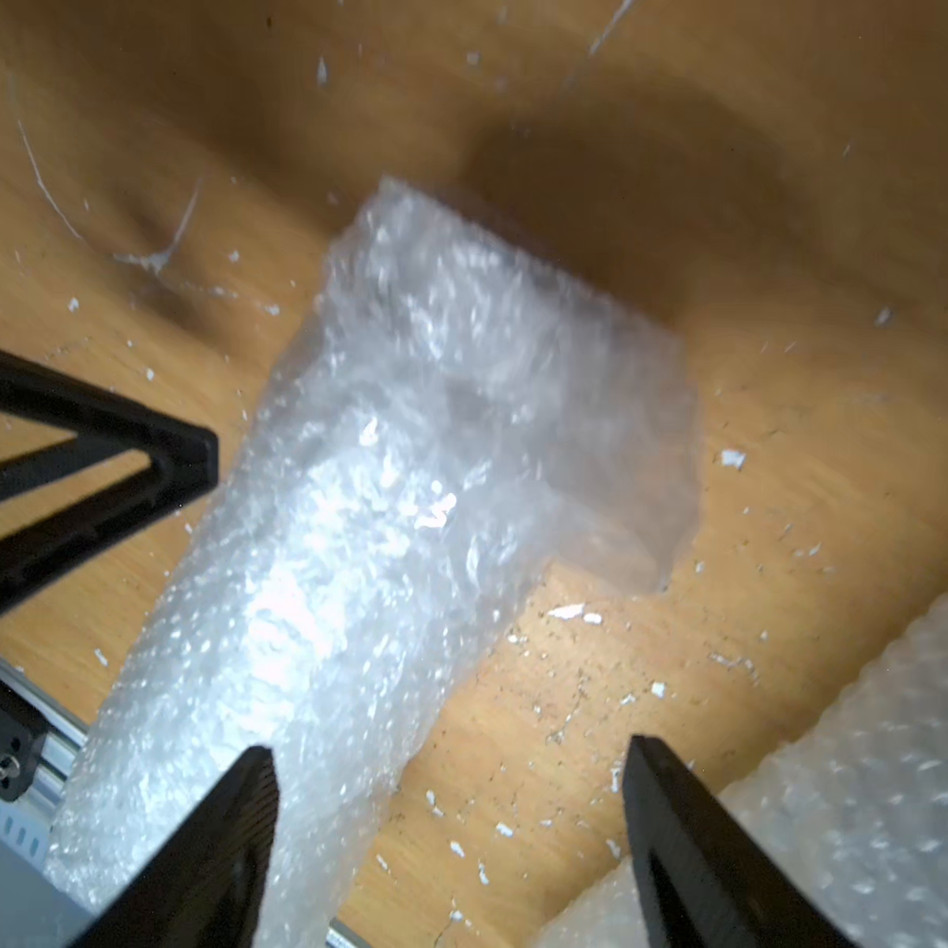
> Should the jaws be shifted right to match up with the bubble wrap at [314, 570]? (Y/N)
N
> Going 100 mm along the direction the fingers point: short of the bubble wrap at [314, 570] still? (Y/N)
N
